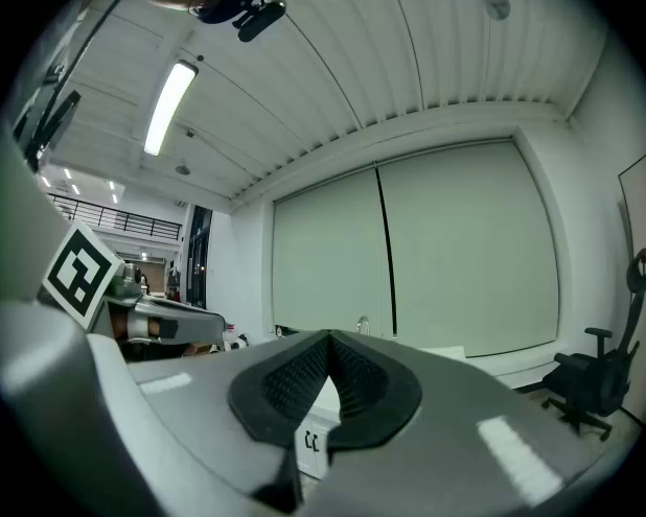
Measured from the camera, the farther of the spot at pixel (383, 254) and the spot at pixel (217, 284) is the spot at pixel (217, 284).
The spot at pixel (207, 277) appears at a camera distance of 3.27 m.
The distance from the spot at pixel (207, 277) to the spot at pixel (383, 254) is 3.81 m.
Of the spot at pixel (361, 271) and the spot at pixel (300, 173), the shallower in depth is the spot at pixel (361, 271).
Measured from the camera, the spot at pixel (359, 131) is 1.45 m away.
In camera coordinates, the spot at pixel (355, 197) has a depth of 1.70 m.
The actual distance between the spot at pixel (359, 131) and the spot at pixel (355, 197) is close to 0.79 m.
The spot at pixel (361, 271) lies at a distance from the spot at pixel (217, 284) of about 2.90 m.
